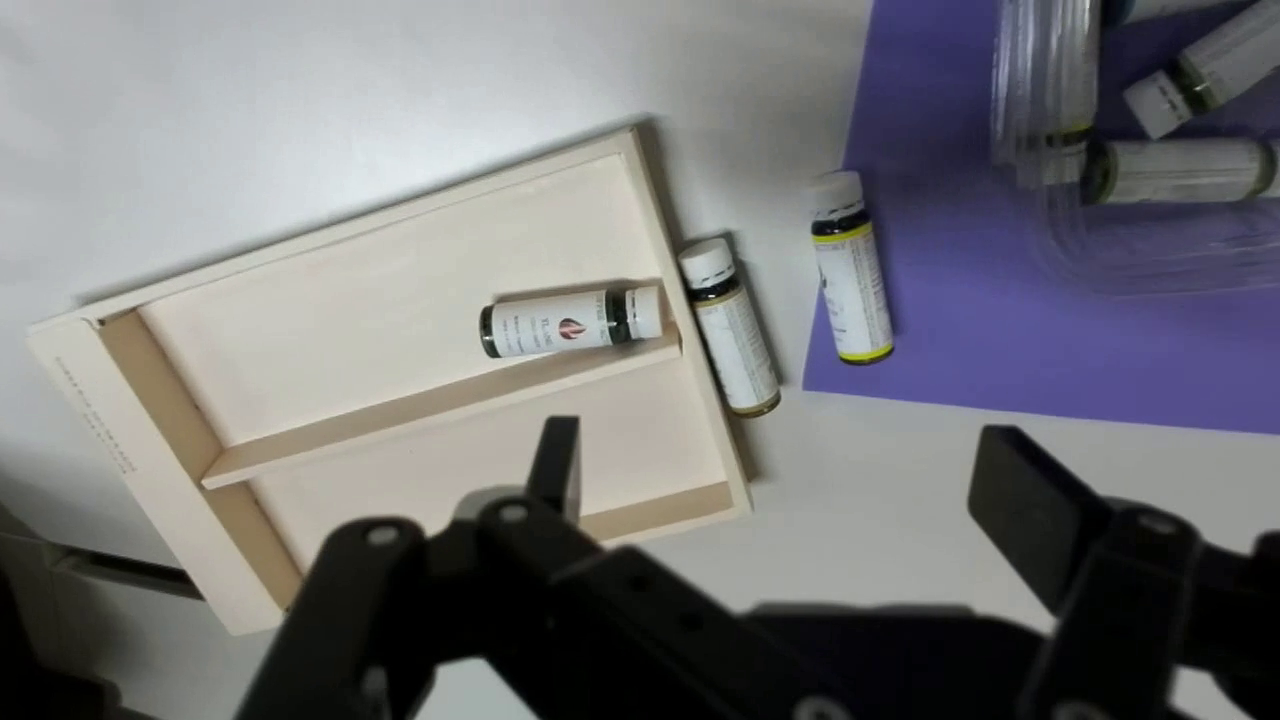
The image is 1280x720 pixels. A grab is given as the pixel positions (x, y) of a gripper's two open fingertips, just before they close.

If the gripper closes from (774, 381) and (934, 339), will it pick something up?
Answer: No

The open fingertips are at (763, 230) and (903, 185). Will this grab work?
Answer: Yes

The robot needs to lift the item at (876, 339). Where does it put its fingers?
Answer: [[793, 279], [900, 251]]

